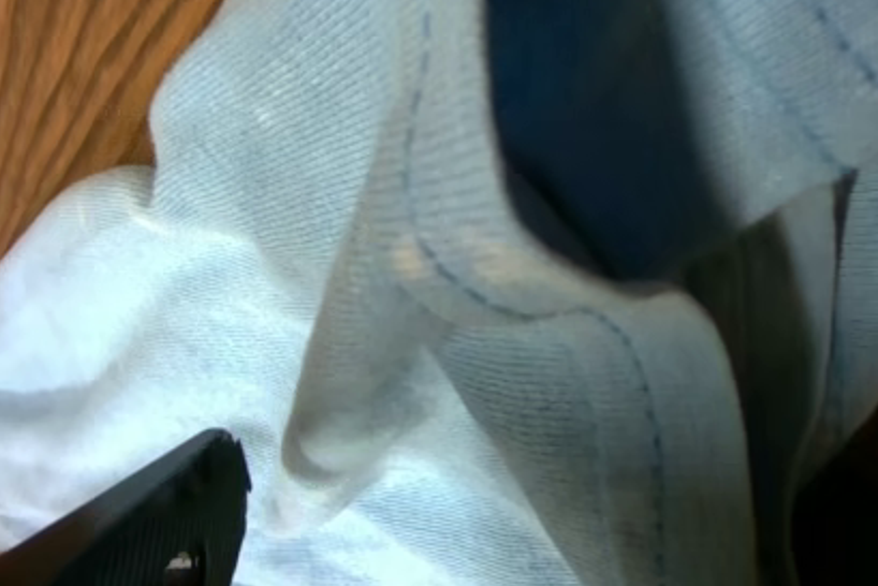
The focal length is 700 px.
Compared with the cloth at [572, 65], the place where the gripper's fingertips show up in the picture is lower.
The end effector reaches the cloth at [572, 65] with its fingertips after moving 0.8cm to the right, 5.5cm up and 0.1cm forward.
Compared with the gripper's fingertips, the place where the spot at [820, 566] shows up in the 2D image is lower.
